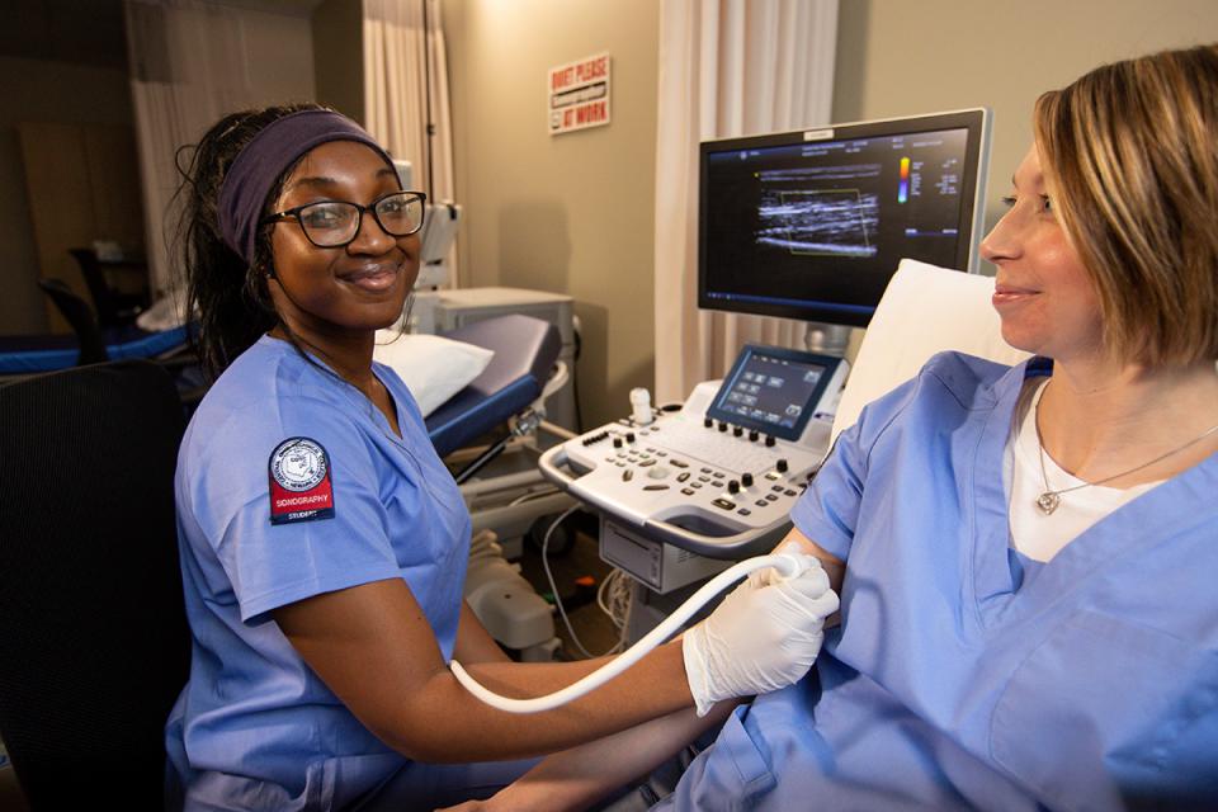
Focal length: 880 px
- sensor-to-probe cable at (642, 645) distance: 0.630 m
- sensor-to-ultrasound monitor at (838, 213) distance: 1.195 m
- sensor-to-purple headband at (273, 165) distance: 0.737 m
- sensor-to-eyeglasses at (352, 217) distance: 0.763 m
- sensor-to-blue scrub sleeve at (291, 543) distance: 0.654 m
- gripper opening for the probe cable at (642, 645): 0.012 m
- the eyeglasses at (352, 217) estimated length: 0.141 m
